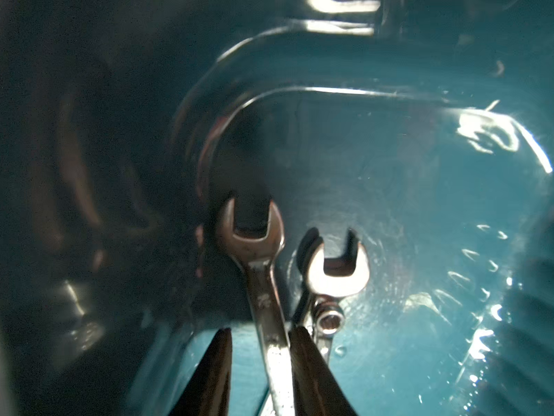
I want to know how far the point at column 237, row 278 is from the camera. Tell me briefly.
Around 9.6 cm.

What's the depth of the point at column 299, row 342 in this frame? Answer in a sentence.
It's 8.4 cm away.

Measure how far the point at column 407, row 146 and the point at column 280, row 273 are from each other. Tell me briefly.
~6.4 cm

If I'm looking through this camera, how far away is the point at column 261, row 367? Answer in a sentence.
It's roughly 11.0 cm from the lens.

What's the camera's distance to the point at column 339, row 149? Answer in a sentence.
I'd say 8.4 cm.

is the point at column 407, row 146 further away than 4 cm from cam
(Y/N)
Y.

